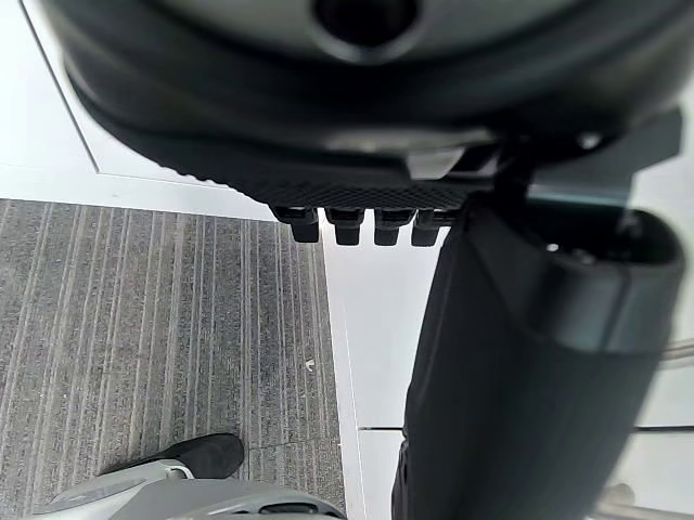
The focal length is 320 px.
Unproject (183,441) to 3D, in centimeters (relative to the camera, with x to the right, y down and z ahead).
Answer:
(-28.5, 26.4, 51.8)

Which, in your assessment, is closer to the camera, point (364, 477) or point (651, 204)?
point (651, 204)

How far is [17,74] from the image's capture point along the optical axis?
351 mm

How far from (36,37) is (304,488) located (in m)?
0.698

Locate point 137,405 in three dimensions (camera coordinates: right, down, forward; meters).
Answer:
(-0.355, 0.204, 0.512)

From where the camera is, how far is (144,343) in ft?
1.778

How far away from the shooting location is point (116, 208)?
598mm

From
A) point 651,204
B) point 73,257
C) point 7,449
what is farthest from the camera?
point 73,257

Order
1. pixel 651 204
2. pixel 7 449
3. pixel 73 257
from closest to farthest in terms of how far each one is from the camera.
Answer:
pixel 651 204, pixel 7 449, pixel 73 257

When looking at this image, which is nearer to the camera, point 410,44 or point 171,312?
point 410,44

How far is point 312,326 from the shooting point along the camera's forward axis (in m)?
0.657

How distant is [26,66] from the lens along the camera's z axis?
1.137 feet

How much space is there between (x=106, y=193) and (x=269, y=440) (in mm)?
513

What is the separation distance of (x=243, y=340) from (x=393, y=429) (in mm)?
328

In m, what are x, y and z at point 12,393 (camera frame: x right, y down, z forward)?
(-0.511, 0.172, 0.462)

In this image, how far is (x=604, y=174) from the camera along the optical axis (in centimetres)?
4.8

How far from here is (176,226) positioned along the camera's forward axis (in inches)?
24.61

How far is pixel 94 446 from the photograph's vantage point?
0.478 m

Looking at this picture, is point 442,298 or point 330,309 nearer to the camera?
point 442,298

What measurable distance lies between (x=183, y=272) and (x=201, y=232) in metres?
0.089

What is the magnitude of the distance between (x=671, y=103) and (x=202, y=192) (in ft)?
2.143

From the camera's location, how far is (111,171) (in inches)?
20.30

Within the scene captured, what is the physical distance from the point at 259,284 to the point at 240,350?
0.132m
